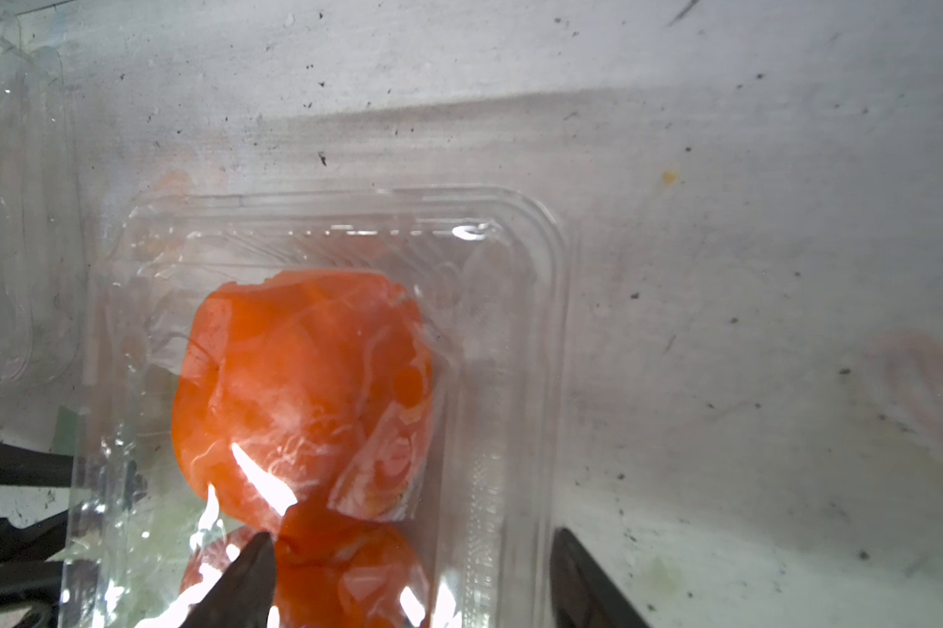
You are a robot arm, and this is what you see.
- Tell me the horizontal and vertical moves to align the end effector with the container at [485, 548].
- 2.6cm right, then 5.0cm down
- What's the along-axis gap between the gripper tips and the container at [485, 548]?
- around 3.5cm
